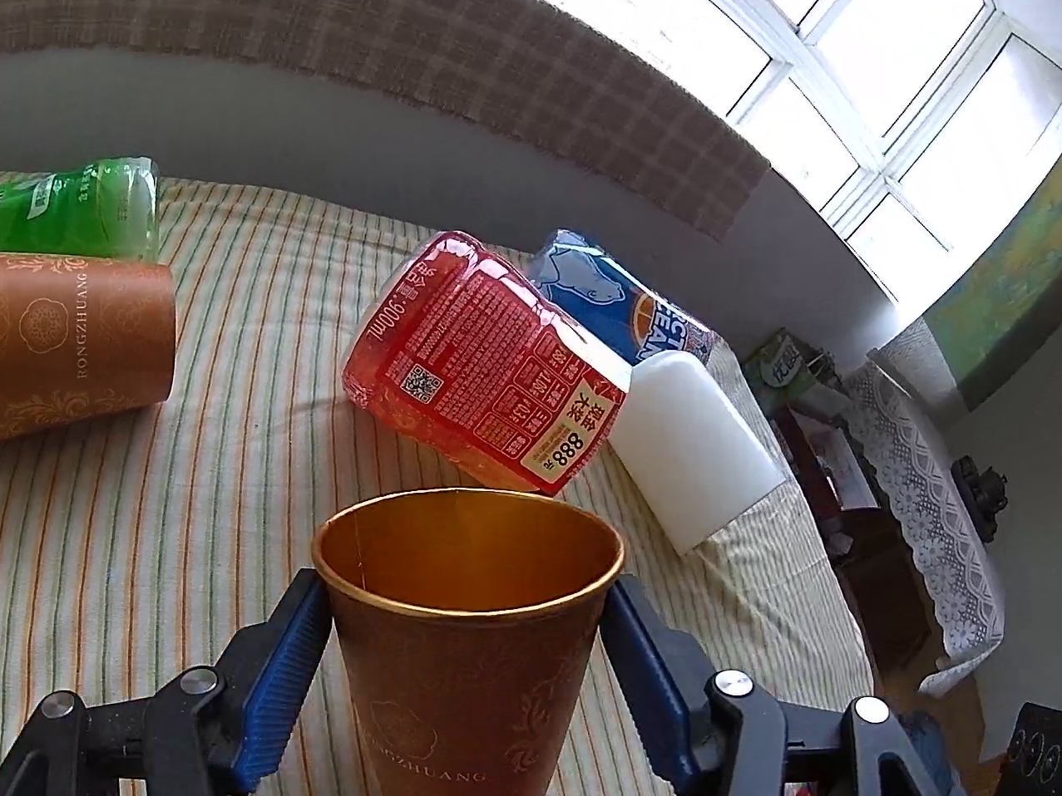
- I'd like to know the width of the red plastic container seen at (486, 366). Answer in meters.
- 0.093 meters
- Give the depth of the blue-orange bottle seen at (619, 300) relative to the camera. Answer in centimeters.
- 28.8 centimeters
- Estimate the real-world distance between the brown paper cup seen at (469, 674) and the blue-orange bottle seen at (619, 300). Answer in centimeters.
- 25.8 centimeters
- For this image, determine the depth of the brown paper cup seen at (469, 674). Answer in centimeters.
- 8.7 centimeters
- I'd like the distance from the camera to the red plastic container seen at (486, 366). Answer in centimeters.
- 17.3 centimeters
